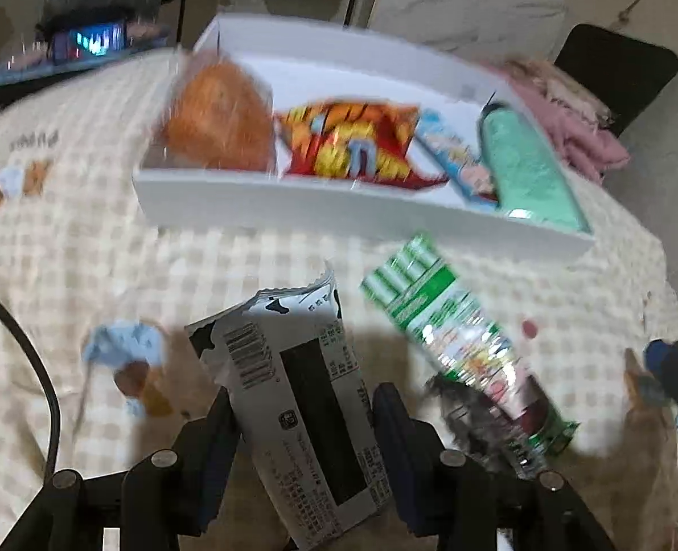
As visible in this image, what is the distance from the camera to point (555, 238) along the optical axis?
0.178m

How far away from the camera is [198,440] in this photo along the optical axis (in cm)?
7.7

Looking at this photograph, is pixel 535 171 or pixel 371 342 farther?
pixel 535 171

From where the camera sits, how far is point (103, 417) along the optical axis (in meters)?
0.114

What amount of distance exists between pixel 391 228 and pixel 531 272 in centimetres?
9.5

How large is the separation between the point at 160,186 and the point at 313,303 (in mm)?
87

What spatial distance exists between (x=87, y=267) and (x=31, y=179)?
9.4 cm

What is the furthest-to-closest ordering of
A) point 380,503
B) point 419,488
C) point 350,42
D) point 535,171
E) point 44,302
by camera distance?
point 350,42 → point 535,171 → point 44,302 → point 380,503 → point 419,488

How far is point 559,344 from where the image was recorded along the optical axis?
0.529ft

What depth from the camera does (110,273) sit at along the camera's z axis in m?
0.159

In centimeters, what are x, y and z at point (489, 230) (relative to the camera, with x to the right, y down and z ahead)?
(8.0, -2.5, 17.2)

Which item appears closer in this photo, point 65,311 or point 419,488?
point 419,488

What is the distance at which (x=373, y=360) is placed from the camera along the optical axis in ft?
0.483

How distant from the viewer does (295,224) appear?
6.49 inches

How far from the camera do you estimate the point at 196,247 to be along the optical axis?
15.8 centimetres

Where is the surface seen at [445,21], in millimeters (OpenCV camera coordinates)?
(381, -868, 920)

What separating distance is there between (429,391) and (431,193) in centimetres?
11.7

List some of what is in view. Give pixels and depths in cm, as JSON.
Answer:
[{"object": "red-yellow crisp bag", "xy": [350, 143], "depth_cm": 14.7}, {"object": "cream checked bedspread", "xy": [32, 268], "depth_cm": 15.4}, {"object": "mint-green tube", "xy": [527, 171], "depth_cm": 20.0}, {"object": "white shallow cardboard tray", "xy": [316, 203], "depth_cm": 15.3}, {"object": "flat black-and-white foil snack packet", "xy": [299, 405], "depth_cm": 10.0}]
